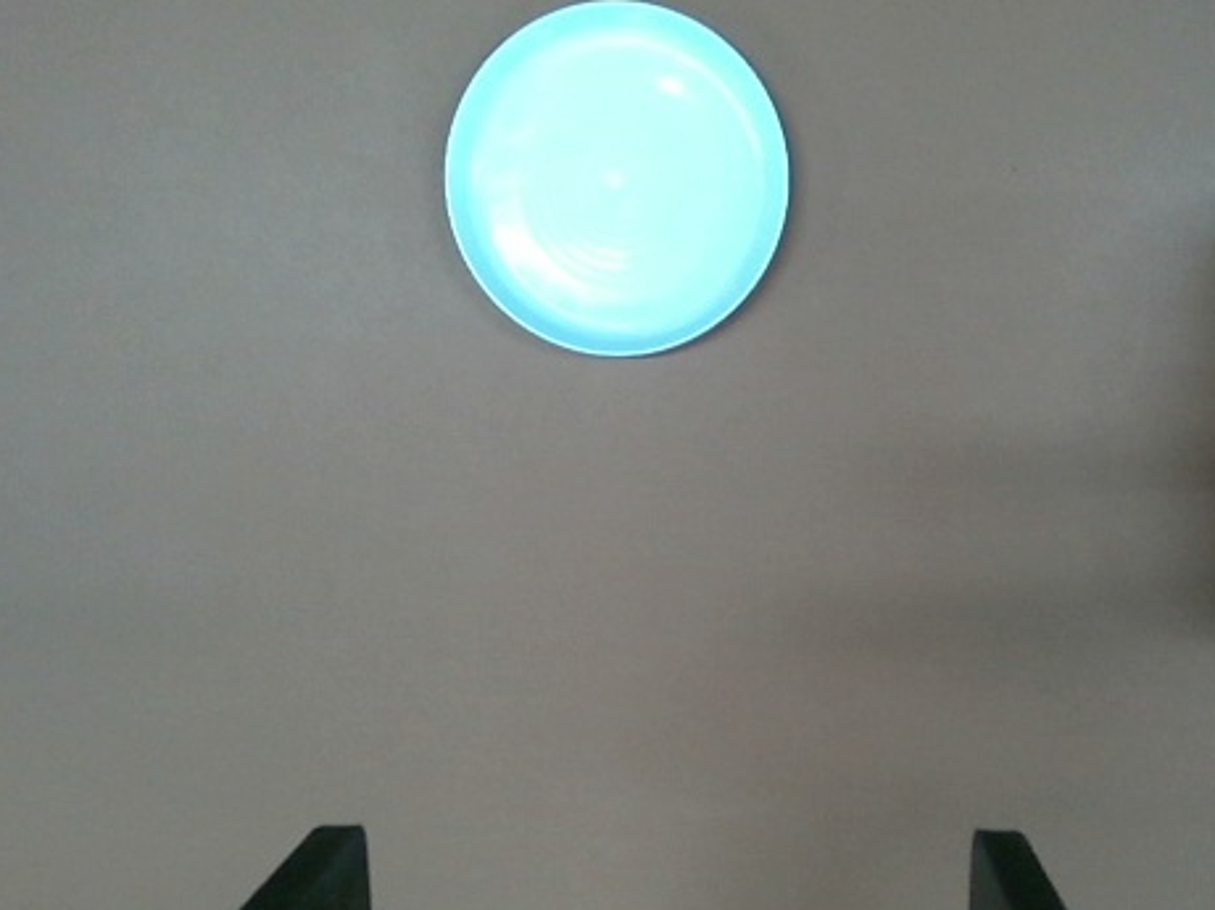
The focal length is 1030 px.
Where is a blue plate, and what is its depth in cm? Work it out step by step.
Pixel: (615, 154)
Endpoints: (494, 54), (742, 302)
Size in pixels = sqrt((742 - 494)^2 + (302 - 54)^2) = 351 px
Physical size: about 18.6 cm
Depth = focal length * physical size / size in pixels = 1030 * 18.6 / 351 = 54.6 cm
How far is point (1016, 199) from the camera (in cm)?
56.7
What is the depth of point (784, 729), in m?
0.614
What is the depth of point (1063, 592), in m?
0.600
